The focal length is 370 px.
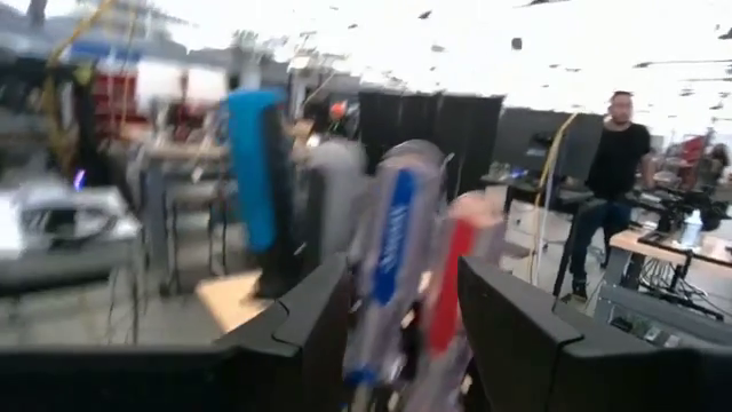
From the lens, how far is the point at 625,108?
7.355ft

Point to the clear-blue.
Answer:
(389, 247)

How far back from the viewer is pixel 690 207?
2066 mm

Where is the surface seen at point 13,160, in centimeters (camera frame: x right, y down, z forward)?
(-250.4, -32.7, 255.3)

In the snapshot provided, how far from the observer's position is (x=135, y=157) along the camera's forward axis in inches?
85.09

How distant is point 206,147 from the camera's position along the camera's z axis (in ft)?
7.567

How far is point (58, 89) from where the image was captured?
36.19 inches

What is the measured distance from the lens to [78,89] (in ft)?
3.048

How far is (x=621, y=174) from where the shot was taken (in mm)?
2290

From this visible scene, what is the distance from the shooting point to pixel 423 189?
0.150 meters

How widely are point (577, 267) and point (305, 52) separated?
364.9cm

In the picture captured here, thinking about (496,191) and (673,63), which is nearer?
(496,191)

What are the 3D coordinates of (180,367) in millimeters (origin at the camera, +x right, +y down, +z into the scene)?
(-18, 15, 34)

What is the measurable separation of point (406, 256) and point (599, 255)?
2998 mm

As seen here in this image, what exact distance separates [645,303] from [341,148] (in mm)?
2704

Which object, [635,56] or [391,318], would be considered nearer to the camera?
[391,318]

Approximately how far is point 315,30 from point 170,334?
362.9 centimetres

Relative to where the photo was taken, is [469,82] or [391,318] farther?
[469,82]
